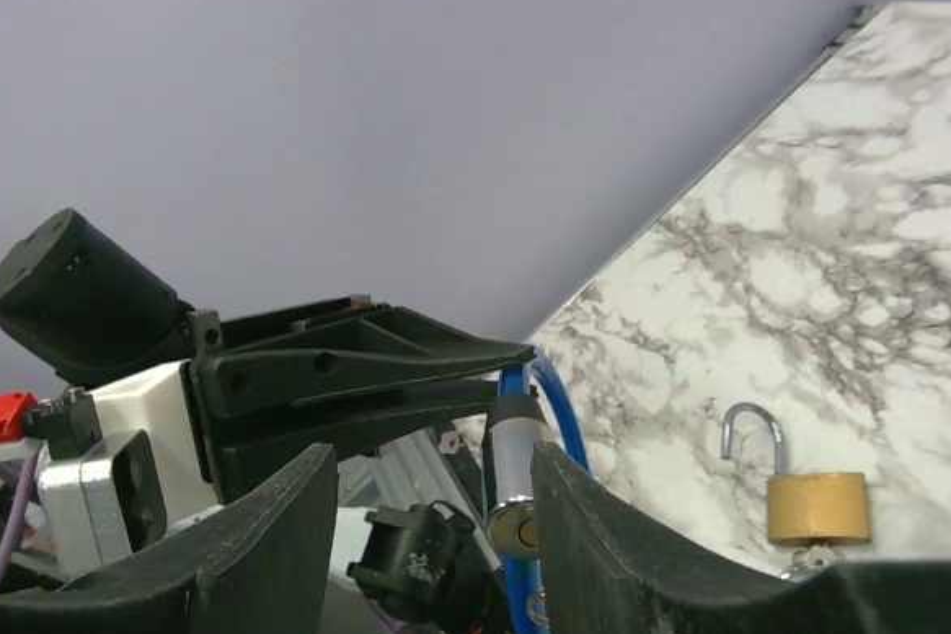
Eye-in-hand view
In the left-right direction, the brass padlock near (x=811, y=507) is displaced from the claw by 26 cm to the right.
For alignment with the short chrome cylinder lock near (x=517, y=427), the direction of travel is right.
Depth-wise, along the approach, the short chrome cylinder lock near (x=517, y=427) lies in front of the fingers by 4 cm.
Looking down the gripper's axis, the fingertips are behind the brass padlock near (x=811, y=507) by 14 cm.
